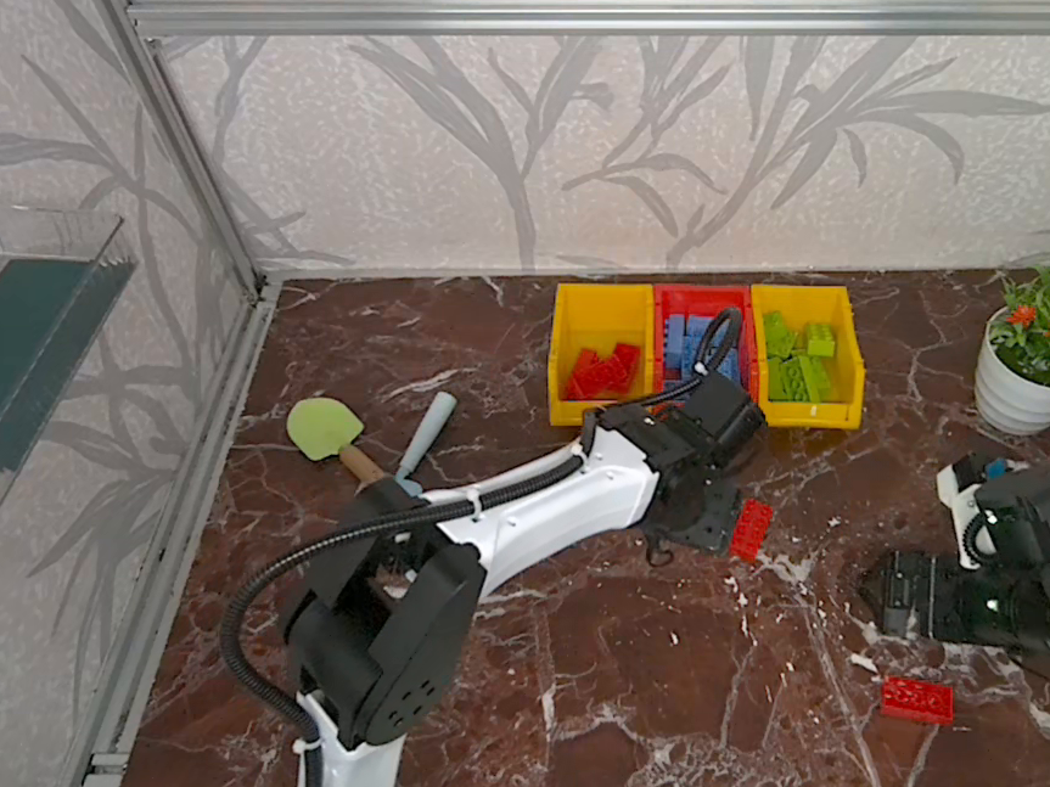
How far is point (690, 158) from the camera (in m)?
1.132
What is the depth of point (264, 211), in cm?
118.3
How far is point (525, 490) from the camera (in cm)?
55.5
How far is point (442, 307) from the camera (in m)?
1.210
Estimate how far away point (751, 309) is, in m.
1.095
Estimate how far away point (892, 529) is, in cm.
98.7
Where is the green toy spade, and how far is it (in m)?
(320, 429), 1.071 m
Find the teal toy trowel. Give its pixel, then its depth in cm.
(439, 410), 106.3 cm
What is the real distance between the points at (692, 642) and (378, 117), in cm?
70.7
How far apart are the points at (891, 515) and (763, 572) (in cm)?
16.5
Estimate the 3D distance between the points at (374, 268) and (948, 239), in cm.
80.4
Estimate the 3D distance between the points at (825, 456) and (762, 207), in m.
0.354
